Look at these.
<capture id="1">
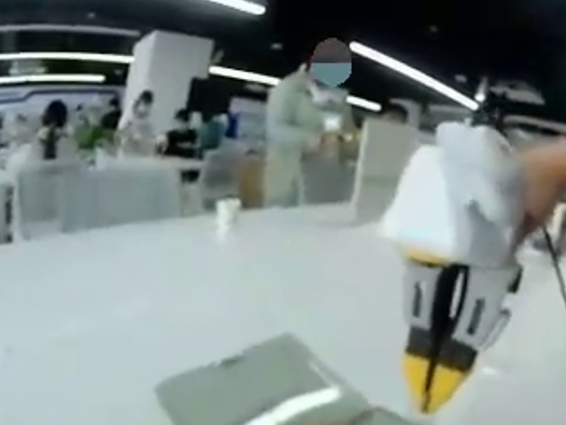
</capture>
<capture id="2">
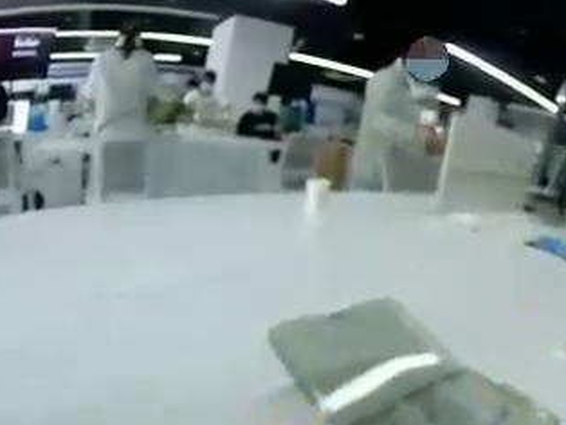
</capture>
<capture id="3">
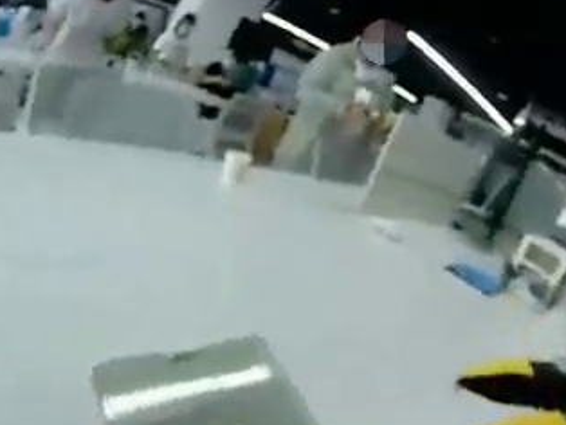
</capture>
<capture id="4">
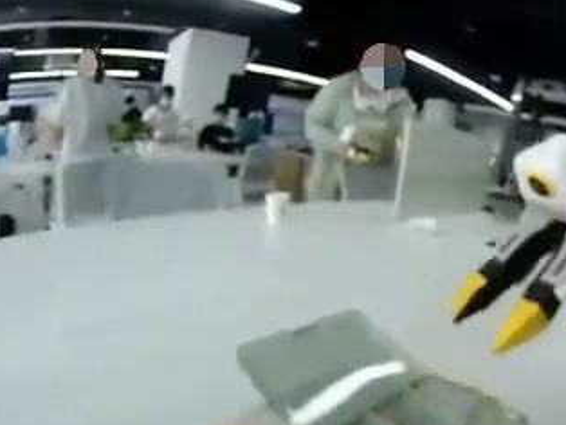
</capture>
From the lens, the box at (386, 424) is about 26.5 cm away.
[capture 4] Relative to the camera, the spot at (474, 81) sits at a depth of 469.4 cm.
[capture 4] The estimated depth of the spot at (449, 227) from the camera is 131.3 cm.
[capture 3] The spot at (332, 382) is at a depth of 41.3 cm.
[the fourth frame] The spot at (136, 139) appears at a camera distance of 313.3 cm.
